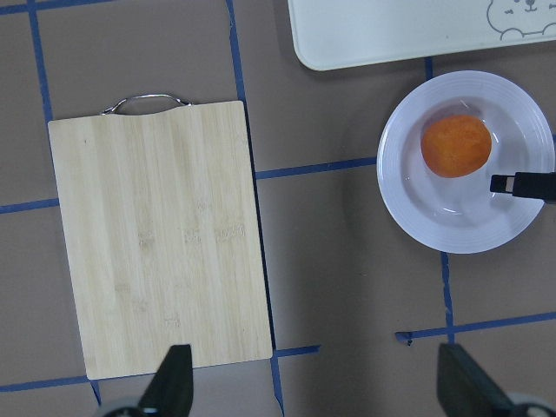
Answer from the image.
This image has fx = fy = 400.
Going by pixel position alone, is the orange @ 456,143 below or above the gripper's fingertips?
above
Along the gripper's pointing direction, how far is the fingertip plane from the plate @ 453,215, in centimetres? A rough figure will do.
36 cm
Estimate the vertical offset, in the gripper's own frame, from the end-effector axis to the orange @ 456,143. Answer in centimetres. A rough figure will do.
up: 10 cm
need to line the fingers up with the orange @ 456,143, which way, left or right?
right
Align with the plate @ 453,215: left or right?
right
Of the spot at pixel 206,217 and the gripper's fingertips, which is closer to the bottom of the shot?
the gripper's fingertips
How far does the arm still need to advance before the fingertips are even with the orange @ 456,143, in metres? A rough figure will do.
0.31 m
